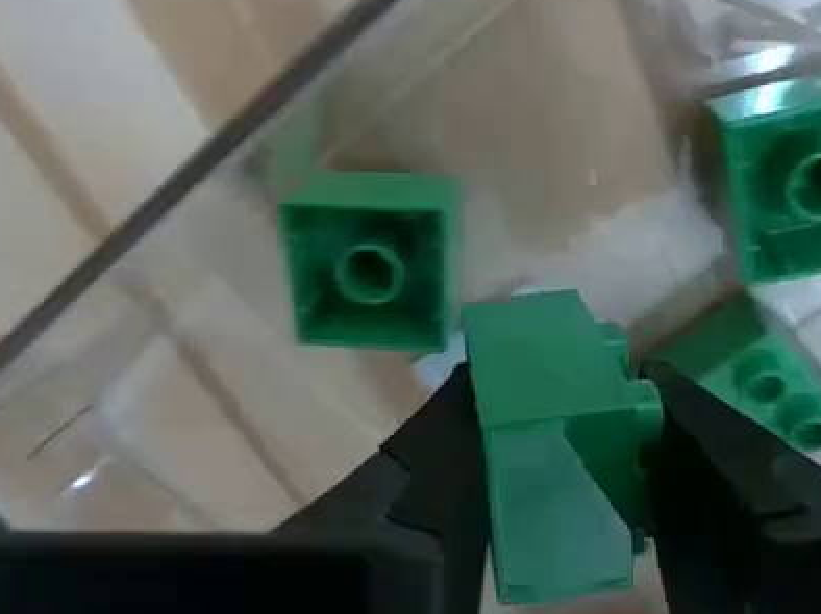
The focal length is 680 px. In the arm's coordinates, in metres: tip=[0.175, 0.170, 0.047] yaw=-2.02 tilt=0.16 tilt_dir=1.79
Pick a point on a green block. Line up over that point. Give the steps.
Green block: pixel (544, 450)
Going straight down, the gripper lands at: (550, 396)
Offset right in the picture ≈ 0.000 m
Offset up in the picture ≈ 0.008 m, ignoring height (the point only appears below the landing spot because of the viewpoint)
Picture right, in the arm's axes = (cos(yaw), sin(yaw)) = (cos(-2.02), sin(-2.02)) = (-0.434, -0.901)
Picture up, in the arm's axes = (-sin(yaw), cos(yaw)) = (0.901, -0.434)
Move = offset right * picture right + offset up * picture up = 0.000 * (-0.434, -0.901) + 0.008 * (0.901, -0.434) = (0.007, -0.003) m
New position = tip + move = (0.175, 0.170) + (0.007, -0.003) = (0.182, 0.167) m
Length of the move = sqrt(0.007^2 + (-0.003)^2) = 0.008 m
Lined up to begin with (within 0.02 m)? 0.008 < 0.02, so yes
